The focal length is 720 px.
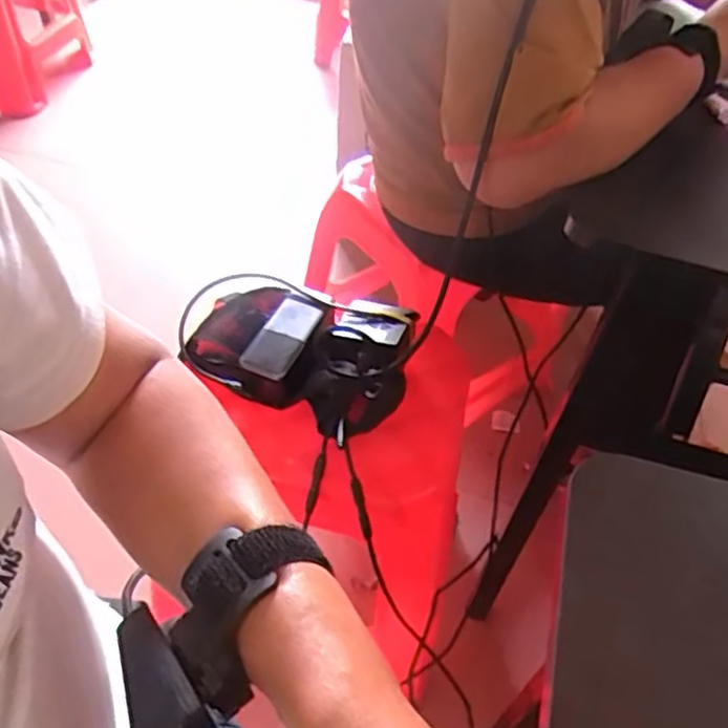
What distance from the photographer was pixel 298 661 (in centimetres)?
25.5

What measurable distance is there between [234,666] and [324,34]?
202.7cm

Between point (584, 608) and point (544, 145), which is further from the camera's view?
point (544, 145)

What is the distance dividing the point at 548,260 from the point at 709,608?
491 millimetres

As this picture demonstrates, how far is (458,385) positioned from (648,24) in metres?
0.391

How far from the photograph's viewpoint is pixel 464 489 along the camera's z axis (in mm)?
1250

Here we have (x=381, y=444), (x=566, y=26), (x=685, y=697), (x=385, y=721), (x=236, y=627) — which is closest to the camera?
(x=385, y=721)

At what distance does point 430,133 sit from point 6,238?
20.75 inches

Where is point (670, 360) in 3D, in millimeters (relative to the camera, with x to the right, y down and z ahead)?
(316, -4, 739)

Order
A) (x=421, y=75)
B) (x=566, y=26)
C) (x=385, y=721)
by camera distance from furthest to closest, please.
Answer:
(x=421, y=75) → (x=566, y=26) → (x=385, y=721)

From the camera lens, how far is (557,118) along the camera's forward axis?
0.510m

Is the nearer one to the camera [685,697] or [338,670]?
[338,670]

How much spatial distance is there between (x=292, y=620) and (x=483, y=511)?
0.990m

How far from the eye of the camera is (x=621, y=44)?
2.261 feet

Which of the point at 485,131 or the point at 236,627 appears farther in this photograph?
the point at 485,131

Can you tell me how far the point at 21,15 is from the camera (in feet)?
6.250

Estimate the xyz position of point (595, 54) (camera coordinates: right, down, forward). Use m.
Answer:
(0.161, -0.216, 0.500)

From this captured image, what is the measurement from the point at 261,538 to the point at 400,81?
1.715 feet

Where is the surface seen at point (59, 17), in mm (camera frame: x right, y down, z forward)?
(-808, -919, 1906)

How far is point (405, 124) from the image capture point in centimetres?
73.0

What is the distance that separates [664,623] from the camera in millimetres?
343

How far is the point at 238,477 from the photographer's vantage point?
0.318m

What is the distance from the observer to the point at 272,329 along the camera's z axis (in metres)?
0.759
